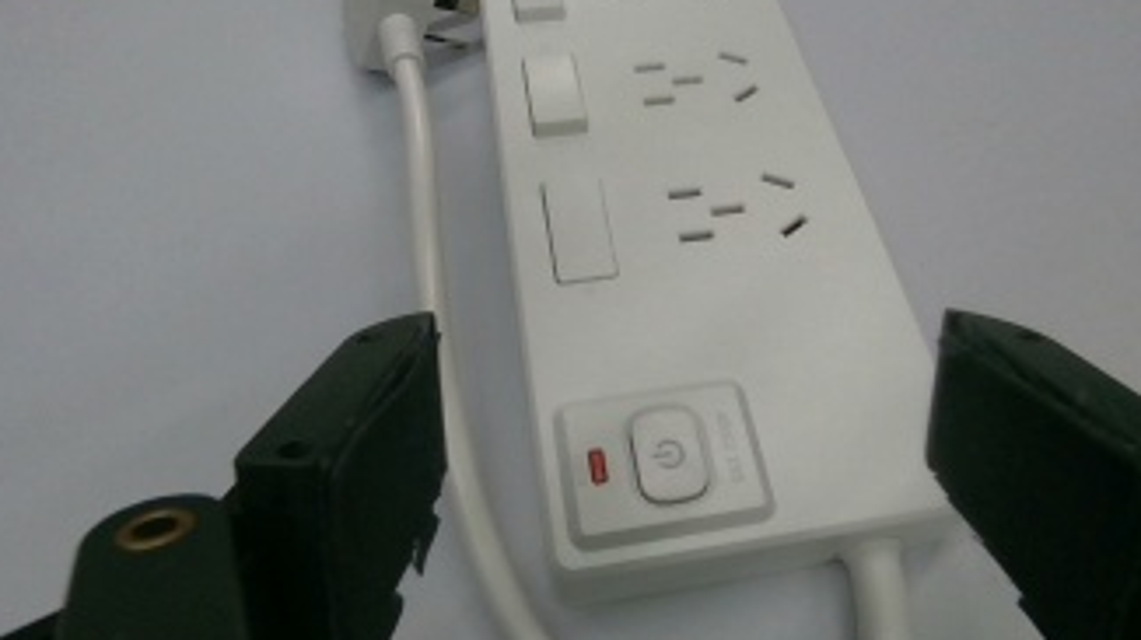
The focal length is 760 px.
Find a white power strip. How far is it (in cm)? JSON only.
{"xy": [726, 351], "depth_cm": 16.1}
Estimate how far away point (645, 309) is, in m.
0.165
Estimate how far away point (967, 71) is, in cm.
24.2
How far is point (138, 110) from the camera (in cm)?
22.7
